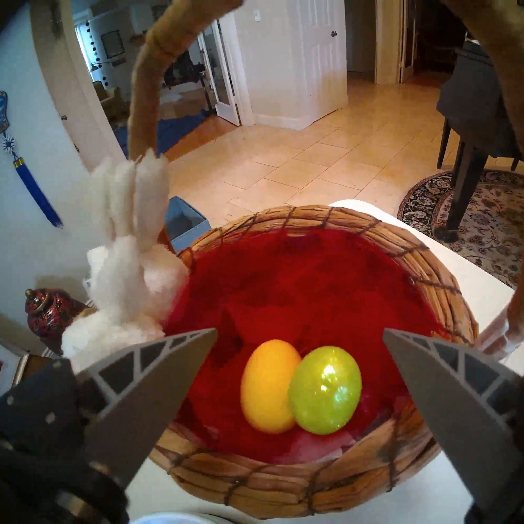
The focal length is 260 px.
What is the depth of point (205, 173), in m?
2.329
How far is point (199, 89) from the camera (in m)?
3.860
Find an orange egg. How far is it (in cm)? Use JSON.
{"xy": [270, 384], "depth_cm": 13.6}
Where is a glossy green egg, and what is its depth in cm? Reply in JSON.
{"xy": [325, 389], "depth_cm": 11.1}
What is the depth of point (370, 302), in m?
0.179
